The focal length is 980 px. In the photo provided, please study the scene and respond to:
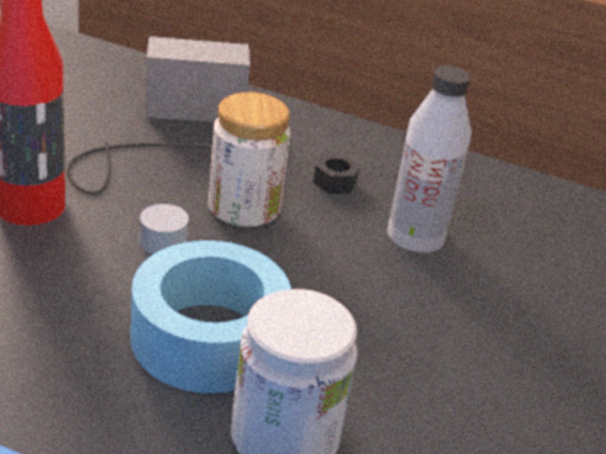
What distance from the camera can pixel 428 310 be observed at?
799 millimetres

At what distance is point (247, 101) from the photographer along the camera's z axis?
832 millimetres

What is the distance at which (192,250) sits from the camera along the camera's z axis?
0.747m

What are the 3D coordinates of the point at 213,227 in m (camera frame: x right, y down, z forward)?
(-0.078, 0.000, 0.857)

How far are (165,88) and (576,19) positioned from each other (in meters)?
0.514

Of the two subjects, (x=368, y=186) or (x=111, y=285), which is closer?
(x=111, y=285)

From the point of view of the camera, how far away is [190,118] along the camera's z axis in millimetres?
1003

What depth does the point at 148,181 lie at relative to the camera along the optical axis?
903 millimetres

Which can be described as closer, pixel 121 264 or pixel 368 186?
pixel 121 264

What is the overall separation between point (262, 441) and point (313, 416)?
0.133 feet

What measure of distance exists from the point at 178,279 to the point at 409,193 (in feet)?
0.716

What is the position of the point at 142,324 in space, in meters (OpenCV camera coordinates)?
(-0.112, 0.068, 0.688)

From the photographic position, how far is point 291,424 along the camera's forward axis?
608mm

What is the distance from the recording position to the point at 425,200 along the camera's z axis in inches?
32.75

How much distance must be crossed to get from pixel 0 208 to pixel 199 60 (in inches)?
10.03

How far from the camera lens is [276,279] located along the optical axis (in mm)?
731

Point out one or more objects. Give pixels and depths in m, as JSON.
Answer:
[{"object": "block", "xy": [193, 78], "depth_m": 0.976}, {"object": "jar", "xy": [294, 381], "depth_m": 0.591}, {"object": "nut", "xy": [336, 174], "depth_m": 0.913}, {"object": "bottle", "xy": [432, 164], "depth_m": 0.811}]
